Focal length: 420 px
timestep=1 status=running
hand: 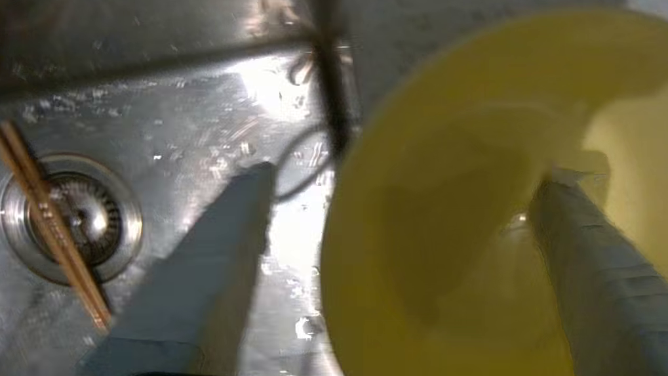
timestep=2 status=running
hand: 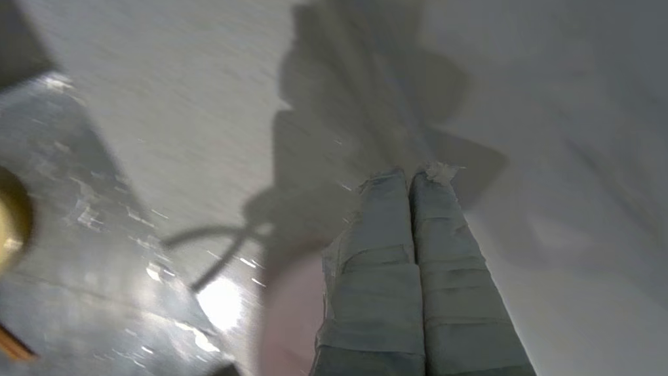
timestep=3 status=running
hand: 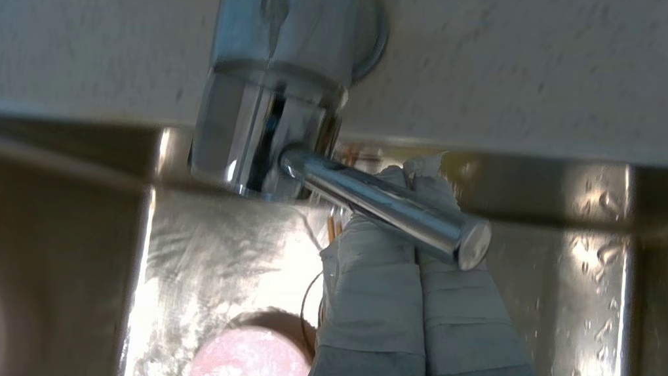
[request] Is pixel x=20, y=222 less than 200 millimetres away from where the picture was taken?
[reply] No.
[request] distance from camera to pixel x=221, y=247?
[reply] It's about 443 millimetres away.
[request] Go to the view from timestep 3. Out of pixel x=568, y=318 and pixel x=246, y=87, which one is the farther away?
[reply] Pixel x=568, y=318 is the farther one.
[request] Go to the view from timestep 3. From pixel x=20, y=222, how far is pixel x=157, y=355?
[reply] It's about 189 millimetres.
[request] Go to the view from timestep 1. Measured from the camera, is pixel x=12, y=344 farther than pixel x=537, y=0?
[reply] Yes.
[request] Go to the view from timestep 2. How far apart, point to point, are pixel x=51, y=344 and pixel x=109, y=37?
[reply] They're about 374 millimetres apart.
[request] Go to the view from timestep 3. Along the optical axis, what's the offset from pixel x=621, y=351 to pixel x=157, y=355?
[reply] I'd say 86 millimetres.
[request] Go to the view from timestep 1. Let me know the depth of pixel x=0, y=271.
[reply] 392 millimetres from the camera.
